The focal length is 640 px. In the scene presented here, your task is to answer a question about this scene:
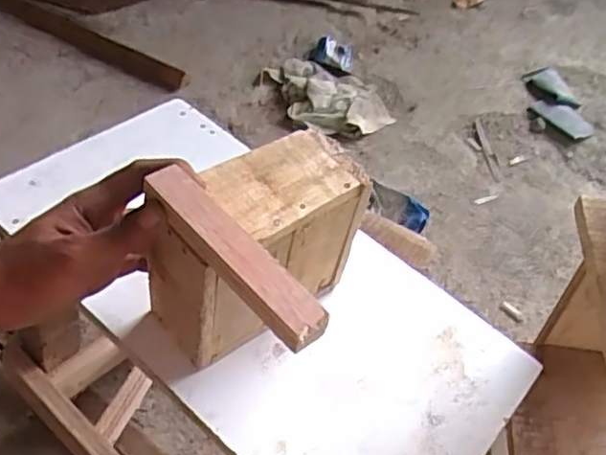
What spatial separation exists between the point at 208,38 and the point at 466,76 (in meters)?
0.503

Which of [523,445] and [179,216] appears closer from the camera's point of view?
[179,216]

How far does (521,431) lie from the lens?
528mm

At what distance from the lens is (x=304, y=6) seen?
4.446 ft

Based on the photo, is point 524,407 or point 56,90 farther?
point 56,90

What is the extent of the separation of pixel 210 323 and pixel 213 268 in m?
0.063

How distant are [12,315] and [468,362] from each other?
32.5cm

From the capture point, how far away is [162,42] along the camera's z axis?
122.0 centimetres

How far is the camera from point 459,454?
1.443 feet

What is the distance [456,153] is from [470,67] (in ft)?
0.872

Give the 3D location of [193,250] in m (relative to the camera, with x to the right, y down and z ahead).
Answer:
(-0.062, 0.013, 0.363)

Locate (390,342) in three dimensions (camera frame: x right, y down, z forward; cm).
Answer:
(6.8, 8.9, 49.3)

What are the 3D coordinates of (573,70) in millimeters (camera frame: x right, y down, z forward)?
(561, -325, 1309)

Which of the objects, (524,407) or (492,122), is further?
(492,122)

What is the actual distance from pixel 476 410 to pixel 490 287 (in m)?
0.445

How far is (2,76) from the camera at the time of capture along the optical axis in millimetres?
1089

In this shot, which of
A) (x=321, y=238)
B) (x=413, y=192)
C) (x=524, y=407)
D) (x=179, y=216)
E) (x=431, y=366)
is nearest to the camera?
(x=179, y=216)

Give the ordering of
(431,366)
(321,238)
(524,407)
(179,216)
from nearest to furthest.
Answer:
1. (179,216)
2. (321,238)
3. (431,366)
4. (524,407)

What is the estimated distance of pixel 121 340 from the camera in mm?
453

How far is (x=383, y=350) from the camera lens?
0.488 meters

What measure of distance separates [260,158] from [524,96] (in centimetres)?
93.0

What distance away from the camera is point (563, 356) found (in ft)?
1.879

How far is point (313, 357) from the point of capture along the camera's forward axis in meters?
0.472
